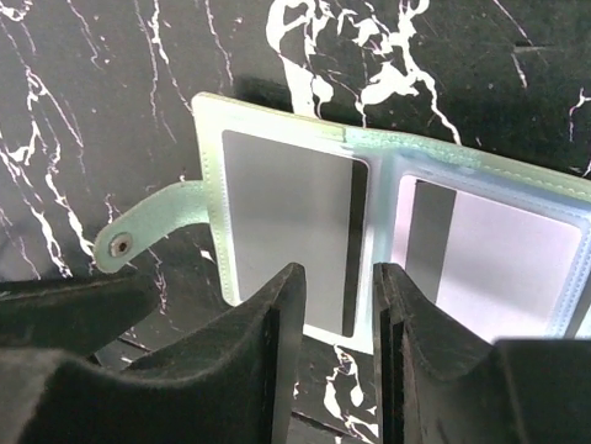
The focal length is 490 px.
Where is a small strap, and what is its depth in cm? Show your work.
Position in the image: (179, 206)
Endpoints: (95, 253), (204, 195)
Size in pixels = sqrt((204 - 95)**2 + (253 - 195)**2) = 123 px
Real size ~ 4.6 cm
Distance from the camera = focal length * real size / size in pixels = 490 * 4.6 / 123 = 18.3 cm
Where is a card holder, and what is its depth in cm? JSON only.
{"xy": [528, 249], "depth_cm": 14.3}
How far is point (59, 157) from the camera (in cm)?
24.5
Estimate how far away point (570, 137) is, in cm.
13.3
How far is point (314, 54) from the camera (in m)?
0.154
